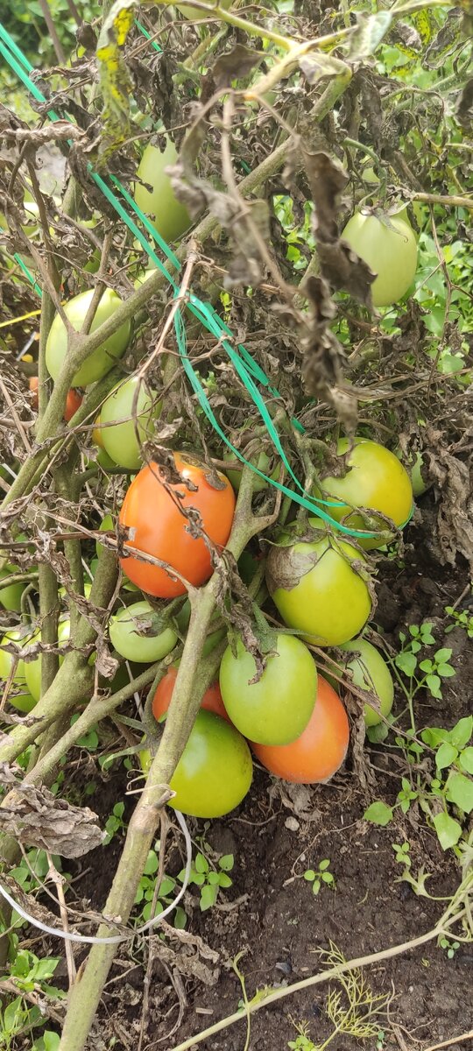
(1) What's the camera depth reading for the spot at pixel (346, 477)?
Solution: About 19.7 in
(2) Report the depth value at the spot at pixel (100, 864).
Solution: About 21.7 in
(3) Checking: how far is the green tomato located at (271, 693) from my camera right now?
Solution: About 17.7 in
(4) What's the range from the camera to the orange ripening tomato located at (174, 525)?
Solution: About 18.1 in
